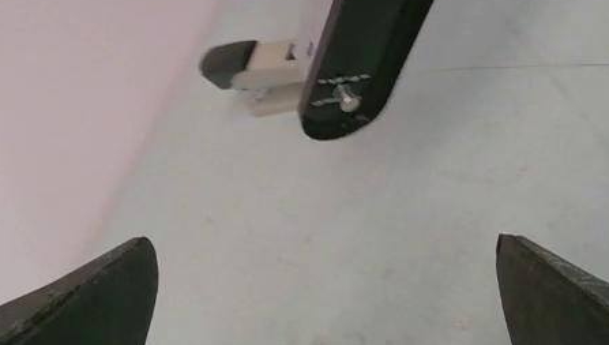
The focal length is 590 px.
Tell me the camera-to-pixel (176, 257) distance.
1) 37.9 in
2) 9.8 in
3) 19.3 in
3)
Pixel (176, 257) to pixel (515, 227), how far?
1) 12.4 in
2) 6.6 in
1)
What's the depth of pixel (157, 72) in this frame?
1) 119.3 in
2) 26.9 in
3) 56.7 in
2)
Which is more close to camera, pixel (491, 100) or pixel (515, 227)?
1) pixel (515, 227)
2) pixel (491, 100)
1)
